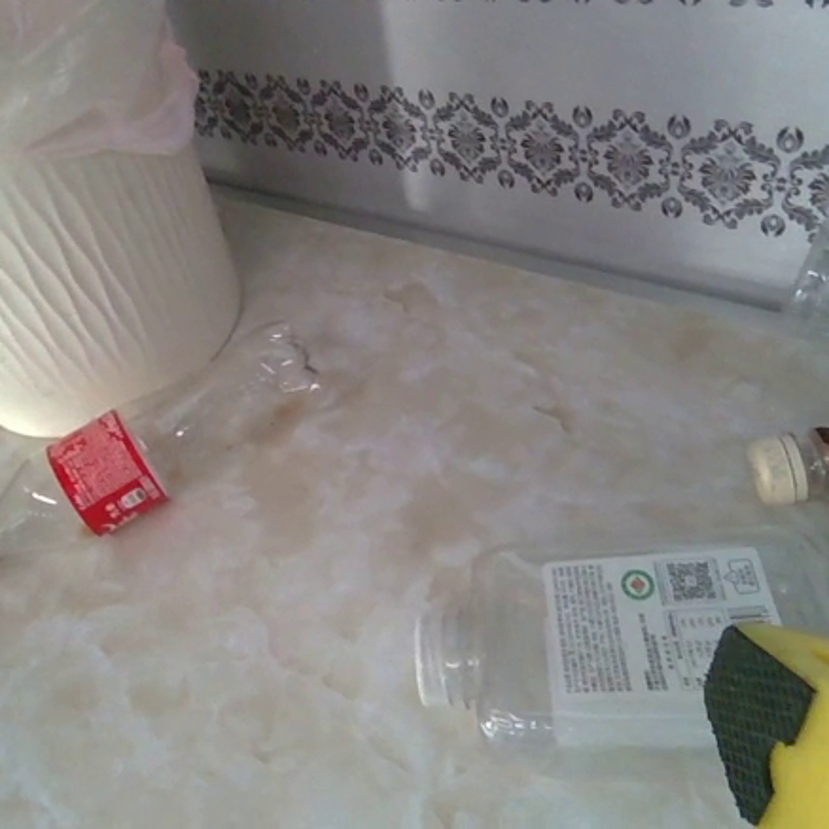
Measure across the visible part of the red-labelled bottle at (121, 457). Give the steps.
True size: about 6.0 cm
Endpoints: (100, 419), (151, 510)
Size in the image = sqrt((151 - 100)^2 + (510 - 419)^2) = 104 px
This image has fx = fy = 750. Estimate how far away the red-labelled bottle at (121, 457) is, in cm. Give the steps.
Distance from the camera = focal length * true size / size in the image = 750 * 6.0 / 104 = 43.3 cm
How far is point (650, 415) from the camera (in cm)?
41.8
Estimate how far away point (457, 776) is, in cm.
31.3
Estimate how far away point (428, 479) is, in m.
0.424
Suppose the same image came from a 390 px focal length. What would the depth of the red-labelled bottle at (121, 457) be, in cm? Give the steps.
Distance from the camera = focal length * true size / size in the image = 390 * 6.0 / 104 = 22.5 cm
